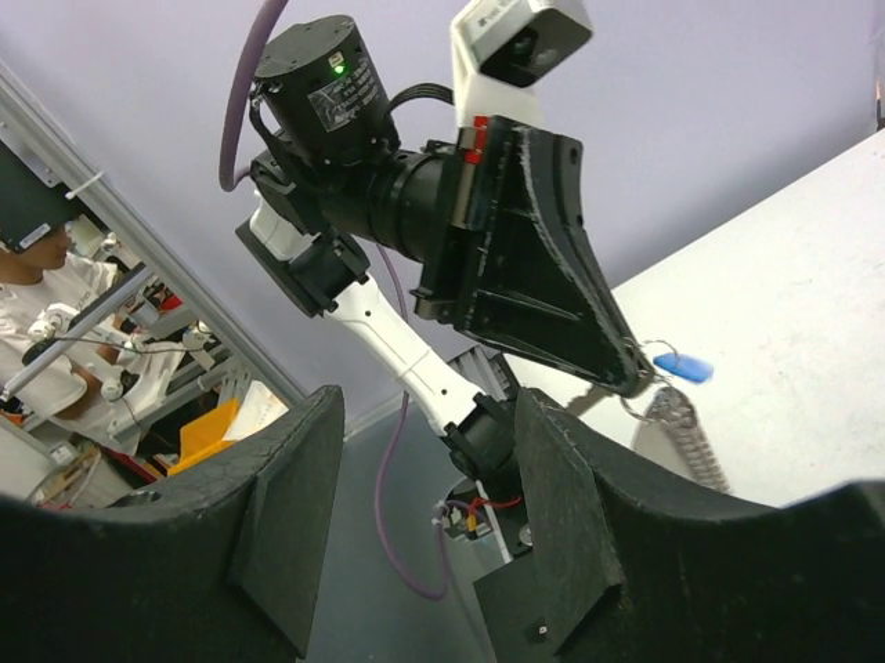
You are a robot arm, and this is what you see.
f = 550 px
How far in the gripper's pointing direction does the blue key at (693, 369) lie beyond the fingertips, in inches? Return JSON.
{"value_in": 2.1}
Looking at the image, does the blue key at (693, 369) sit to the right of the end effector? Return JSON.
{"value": true}
